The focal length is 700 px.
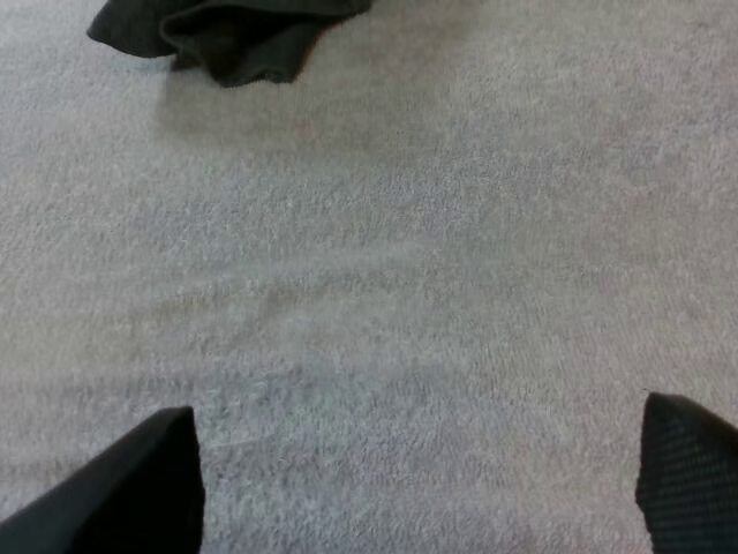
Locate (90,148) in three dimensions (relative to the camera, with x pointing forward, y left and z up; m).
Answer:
(0.469, 0.190, 0.093)

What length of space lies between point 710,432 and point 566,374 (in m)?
0.205

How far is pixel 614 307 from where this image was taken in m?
0.305

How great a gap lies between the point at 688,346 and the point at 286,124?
265 millimetres

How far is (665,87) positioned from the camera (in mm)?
375

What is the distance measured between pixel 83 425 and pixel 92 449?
0.016m

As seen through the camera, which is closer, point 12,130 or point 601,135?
point 601,135

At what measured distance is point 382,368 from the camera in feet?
1.034

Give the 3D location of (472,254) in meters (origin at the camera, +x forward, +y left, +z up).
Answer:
(0.341, -0.046, 0.016)

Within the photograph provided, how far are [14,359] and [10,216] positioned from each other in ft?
0.384

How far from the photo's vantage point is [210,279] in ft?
1.226

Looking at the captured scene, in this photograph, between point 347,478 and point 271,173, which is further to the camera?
point 271,173

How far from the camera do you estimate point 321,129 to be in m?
0.423

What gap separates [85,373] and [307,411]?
12.5 centimetres

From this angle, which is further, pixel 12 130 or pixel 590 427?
pixel 12 130

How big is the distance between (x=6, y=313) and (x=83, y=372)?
0.077 metres

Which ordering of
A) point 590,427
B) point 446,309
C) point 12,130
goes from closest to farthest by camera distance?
point 590,427
point 446,309
point 12,130

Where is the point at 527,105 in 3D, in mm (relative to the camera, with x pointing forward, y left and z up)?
(392, -83, 102)

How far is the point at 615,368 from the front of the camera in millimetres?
289

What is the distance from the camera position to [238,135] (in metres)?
0.439

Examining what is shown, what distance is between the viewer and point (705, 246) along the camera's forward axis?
0.312 metres

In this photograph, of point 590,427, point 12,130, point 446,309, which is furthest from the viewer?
point 12,130

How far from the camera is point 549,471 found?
0.889 ft
